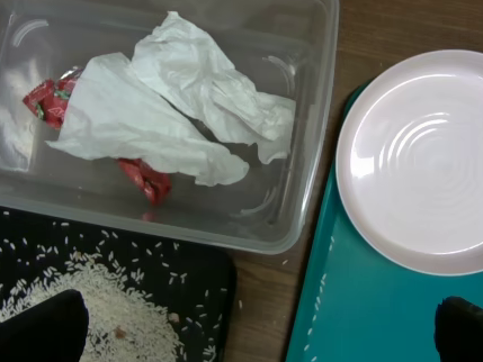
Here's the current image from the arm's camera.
**Question:** In the direction the gripper is pointing, how far off is the white bowl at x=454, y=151? Answer in a sentence.
**Answer:** The axial distance from the jaws to the white bowl is 9.1 inches.

**Question:** Which gripper-frame move puts the fingers right at the teal tray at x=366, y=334? Answer in a sentence.
**Answer:** The TCP reaches the teal tray after a tool-frame translation of 3.6 inches to the right, 7.5 inches down and 6.3 inches forward.

**Question:** Give the horizontal offset in the image from the fingertips to the white bowl. Answer in a sentence.
**Answer:** I need to move sideways to line up with the white bowl, and the move is 6.6 inches to the right.

